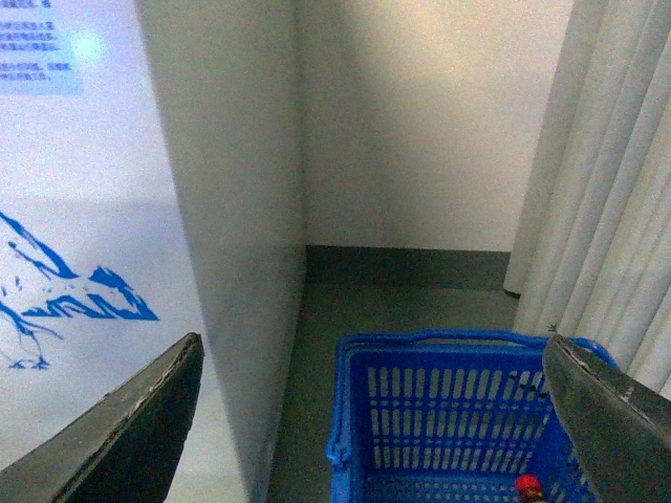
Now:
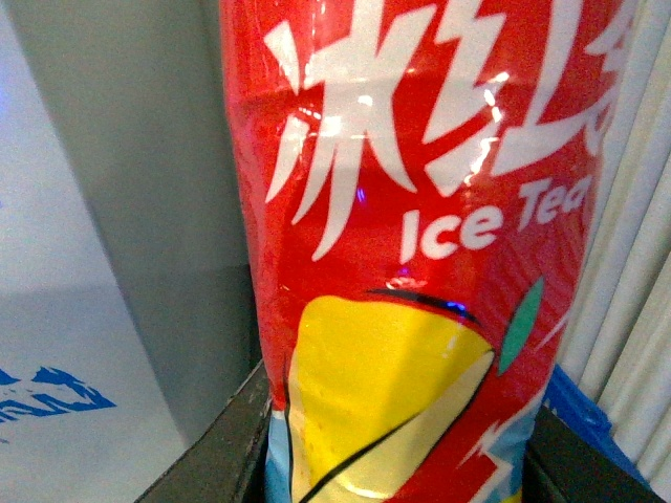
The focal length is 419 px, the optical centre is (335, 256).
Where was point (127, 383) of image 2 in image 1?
[172, 298]
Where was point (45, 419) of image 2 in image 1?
[96, 322]
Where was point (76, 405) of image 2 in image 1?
[123, 311]
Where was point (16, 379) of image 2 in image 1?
[75, 275]
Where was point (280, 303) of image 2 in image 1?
out of view
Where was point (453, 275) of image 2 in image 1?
out of view
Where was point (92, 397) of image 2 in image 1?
[139, 307]
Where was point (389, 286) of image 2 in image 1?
out of view
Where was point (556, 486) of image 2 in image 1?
on the gripper
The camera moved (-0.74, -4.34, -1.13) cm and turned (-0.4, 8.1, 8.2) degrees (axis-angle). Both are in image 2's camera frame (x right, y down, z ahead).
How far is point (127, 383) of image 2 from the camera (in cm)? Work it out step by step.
Same point in image 1: (172, 298)
Lens distortion: small
Corrected for the turn = (172, 298) rotated by (0.4, -8.1, -8.2) degrees = (108, 327)
Shift in y = 327 - 383 = -56 px
Pixels from centre = 327 - 256 = 71 px
Depth = (focal length * move down - pixels from centre * move ahead) / shift = (419 * (-4.34) - 71 * (-1.13)) / (-56) = (-1818.46 - (-80.23)) / (-56) = -1738.23 / (-56) = 31.0 cm
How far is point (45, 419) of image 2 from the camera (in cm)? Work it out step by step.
Same point in image 1: (96, 322)
Lens distortion: small
Corrected for the turn = (96, 322) rotated by (0.4, -8.1, -8.2) degrees = (24, 366)
Shift in y = 366 - 419 = -53 px
Pixels from centre = 366 - 256 = 110 px
Depth = (focal length * move down - pixels from centre * move ahead) / shift = (419 * (-4.34) - 110 * (-1.13)) / (-53) = (-1818.46 - (-124.3)) / (-53) = -1694.16 / (-53) = 32.0 cm
